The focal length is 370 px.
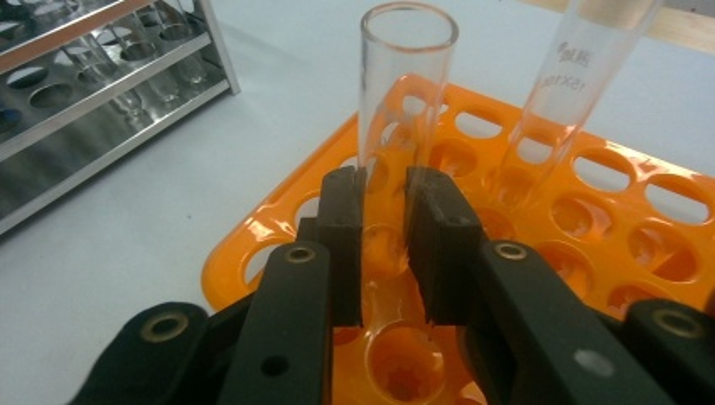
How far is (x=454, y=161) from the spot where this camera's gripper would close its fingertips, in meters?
0.04

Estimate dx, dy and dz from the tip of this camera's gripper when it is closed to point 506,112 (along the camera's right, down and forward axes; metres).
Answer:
(0.049, -0.043, 0.029)

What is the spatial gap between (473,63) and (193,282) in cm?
21.2

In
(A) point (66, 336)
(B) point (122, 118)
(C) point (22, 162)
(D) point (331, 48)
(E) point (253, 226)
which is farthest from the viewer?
(D) point (331, 48)

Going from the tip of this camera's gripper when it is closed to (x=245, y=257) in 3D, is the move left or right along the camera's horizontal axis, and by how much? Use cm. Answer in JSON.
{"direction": "left", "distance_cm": 4.2}

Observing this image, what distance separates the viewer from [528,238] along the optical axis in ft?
0.35

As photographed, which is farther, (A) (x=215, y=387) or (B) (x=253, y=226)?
(B) (x=253, y=226)

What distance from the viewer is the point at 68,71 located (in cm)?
17.7

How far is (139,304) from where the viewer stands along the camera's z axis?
15.2 cm

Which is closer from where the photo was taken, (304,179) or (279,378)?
(279,378)

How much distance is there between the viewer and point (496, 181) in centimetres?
12.2

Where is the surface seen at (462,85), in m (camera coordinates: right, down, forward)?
(0.067, -0.074, 0.229)

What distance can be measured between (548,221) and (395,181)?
0.203 feet

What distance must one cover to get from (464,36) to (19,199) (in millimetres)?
279

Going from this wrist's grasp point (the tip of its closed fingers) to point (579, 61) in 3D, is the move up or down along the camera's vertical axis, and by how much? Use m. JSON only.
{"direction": "up", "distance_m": 0.039}

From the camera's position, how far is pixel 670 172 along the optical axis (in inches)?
4.71

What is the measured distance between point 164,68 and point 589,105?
0.637 ft

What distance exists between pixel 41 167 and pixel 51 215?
0.079 feet

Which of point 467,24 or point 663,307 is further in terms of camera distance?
point 467,24

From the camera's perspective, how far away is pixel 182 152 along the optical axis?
204 mm

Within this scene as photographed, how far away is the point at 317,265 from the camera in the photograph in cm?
7.1

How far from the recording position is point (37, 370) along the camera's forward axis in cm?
13.8

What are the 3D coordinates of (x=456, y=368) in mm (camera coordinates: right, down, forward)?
(22, 36, 80)

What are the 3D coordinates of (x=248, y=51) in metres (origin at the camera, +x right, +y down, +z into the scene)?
(-0.077, -0.109, 0.261)

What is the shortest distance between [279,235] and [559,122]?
8.4 centimetres

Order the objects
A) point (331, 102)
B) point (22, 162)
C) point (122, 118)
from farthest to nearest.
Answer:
1. point (331, 102)
2. point (122, 118)
3. point (22, 162)

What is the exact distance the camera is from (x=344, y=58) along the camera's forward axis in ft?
0.83
